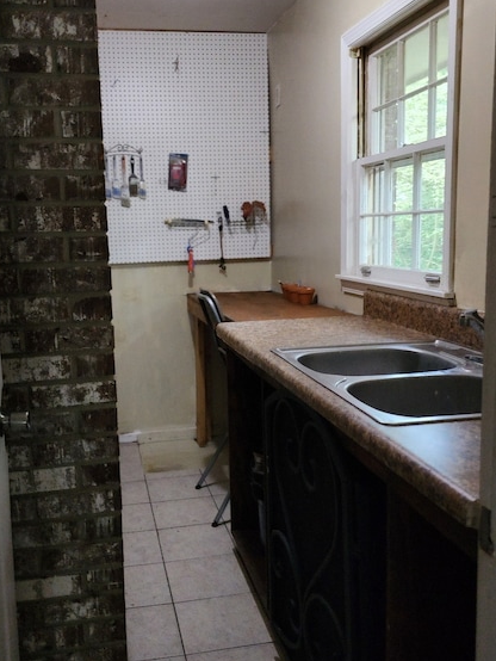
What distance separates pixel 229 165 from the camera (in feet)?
12.2

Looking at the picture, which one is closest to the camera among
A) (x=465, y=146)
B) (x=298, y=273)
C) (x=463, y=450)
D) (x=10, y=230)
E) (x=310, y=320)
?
(x=463, y=450)

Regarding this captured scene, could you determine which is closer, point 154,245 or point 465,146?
point 465,146

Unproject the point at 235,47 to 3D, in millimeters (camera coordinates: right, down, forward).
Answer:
(-83, -1760, 3632)

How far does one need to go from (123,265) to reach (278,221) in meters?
1.02

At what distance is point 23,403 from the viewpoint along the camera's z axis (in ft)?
4.59

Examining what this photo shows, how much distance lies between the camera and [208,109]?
362cm

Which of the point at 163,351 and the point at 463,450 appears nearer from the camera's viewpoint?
the point at 463,450

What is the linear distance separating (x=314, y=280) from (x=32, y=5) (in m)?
2.21

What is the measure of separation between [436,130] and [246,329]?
1.03m

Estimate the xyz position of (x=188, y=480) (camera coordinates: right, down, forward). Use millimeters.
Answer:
(-340, 848, 3320)

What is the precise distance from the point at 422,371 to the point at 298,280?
1.62 m

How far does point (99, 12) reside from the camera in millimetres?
3207

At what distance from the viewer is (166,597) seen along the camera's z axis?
2.22 metres

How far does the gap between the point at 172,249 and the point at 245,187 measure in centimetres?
62

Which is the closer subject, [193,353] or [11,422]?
[11,422]

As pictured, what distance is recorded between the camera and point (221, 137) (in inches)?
145

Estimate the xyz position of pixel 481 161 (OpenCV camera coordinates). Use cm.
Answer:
(72, -53, 190)

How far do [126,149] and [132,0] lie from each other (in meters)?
0.80

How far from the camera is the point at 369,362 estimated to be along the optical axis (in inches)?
79.0

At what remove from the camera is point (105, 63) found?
3.43 meters

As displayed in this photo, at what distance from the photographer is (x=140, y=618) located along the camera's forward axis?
2.09m

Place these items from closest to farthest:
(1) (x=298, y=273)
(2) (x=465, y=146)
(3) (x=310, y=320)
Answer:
(2) (x=465, y=146), (3) (x=310, y=320), (1) (x=298, y=273)
